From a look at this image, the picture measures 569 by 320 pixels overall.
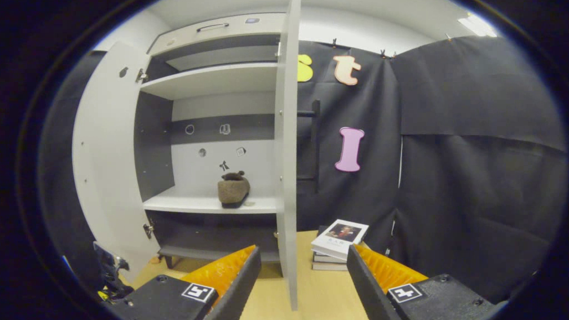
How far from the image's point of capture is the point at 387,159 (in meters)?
1.005

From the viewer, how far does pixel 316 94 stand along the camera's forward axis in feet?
3.334

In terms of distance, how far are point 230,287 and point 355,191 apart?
1.088 metres

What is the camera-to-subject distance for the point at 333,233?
0.713 m

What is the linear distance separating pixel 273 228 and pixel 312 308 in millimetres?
412

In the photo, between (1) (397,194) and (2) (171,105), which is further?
(1) (397,194)

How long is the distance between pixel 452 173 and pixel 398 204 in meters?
0.520

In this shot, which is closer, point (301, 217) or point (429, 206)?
point (429, 206)

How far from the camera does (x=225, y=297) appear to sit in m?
0.063

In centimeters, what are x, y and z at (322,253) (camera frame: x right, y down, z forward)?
(15.3, 44.3, 63.0)

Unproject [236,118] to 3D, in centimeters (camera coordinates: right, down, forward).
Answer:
(-20.6, -20.3, 72.5)

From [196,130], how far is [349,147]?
2.781 ft

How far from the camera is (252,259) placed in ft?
0.384

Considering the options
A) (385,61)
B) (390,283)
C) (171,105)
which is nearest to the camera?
(390,283)

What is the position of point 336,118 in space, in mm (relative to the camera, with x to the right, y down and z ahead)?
(306, -295, 1020)

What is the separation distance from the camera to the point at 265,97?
0.721 m

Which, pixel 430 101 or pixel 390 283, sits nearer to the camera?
pixel 390 283

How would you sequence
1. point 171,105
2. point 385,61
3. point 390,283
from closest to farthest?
point 390,283 → point 171,105 → point 385,61

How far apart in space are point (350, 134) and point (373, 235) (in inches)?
32.90

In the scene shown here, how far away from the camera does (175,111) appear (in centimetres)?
68.5

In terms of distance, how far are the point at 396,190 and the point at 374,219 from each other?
0.931ft

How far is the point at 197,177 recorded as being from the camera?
734mm

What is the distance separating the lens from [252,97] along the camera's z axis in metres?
0.717
